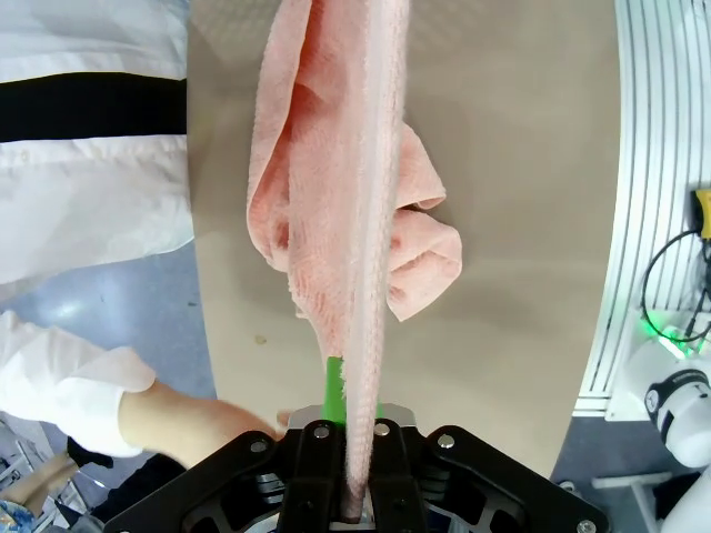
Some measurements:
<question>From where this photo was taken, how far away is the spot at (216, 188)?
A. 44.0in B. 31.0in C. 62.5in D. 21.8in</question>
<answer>D. 21.8in</answer>
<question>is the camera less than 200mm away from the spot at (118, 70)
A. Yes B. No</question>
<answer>B. No</answer>
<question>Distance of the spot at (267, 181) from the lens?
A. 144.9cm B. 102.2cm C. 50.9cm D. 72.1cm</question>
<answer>C. 50.9cm</answer>
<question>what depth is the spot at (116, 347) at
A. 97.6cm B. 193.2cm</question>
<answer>B. 193.2cm</answer>
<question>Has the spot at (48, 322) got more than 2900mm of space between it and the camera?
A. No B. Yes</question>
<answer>A. No</answer>
